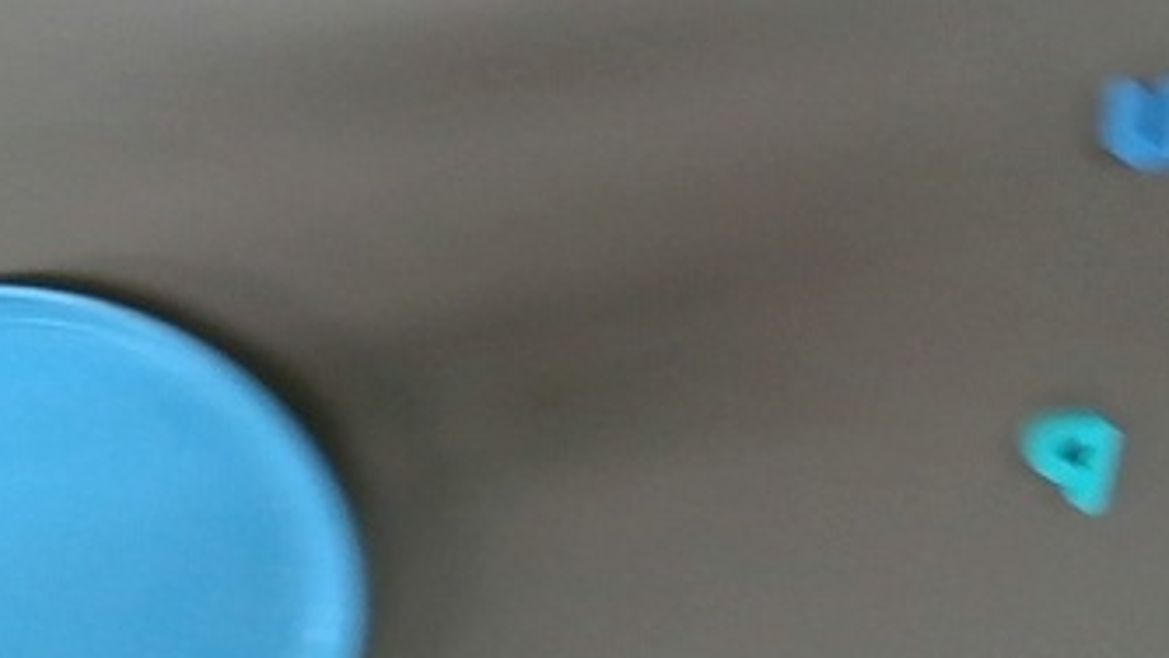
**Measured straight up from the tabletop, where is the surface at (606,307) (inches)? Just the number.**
0.0

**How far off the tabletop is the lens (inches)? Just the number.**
15.1

